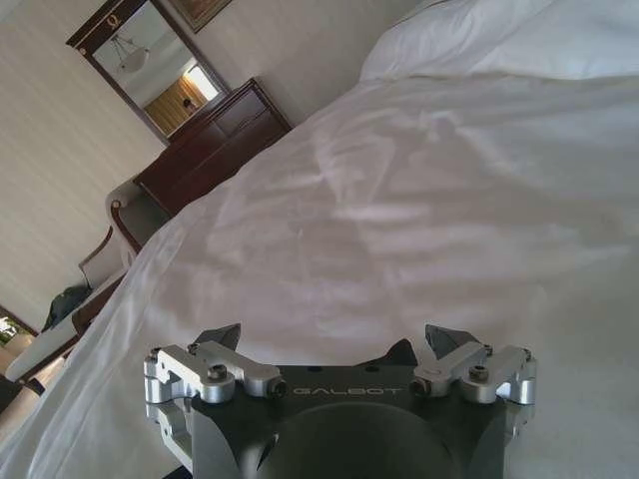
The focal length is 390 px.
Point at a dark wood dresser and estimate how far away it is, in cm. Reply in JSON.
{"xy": [227, 135], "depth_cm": 281.2}
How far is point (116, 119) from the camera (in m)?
3.126
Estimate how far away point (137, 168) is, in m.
3.290
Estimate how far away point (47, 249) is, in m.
3.518
